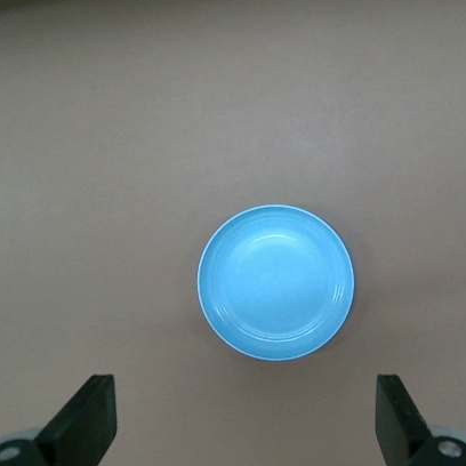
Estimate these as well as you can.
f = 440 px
- How far should the hand move laterally to line up with the blue plate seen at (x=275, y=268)? Use centimeters. Count right as positive.
= 1.0
- Depth to the blue plate, please. Use centimeters.
= 57.3
